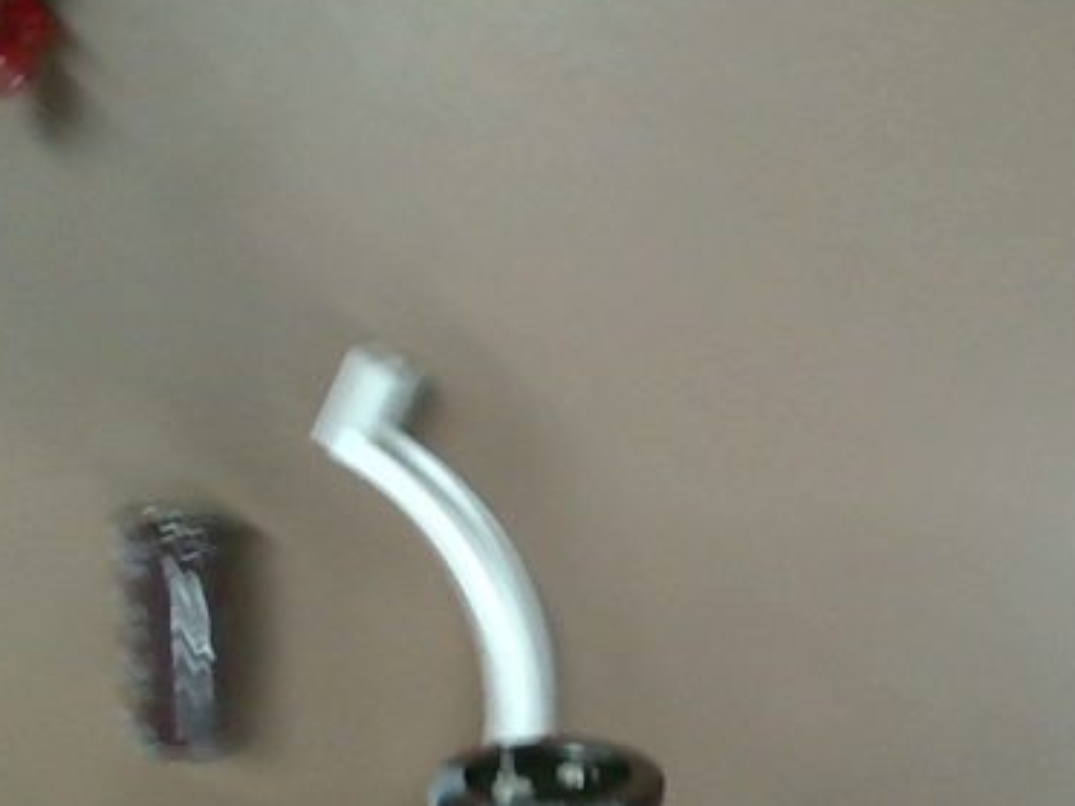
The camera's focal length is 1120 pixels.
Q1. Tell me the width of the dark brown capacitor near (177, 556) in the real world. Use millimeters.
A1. 29 millimeters

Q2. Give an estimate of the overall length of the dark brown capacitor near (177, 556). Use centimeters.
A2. It's about 6.6 centimeters long.

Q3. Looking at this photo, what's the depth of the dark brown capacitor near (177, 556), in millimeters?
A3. Close to 286 millimeters.

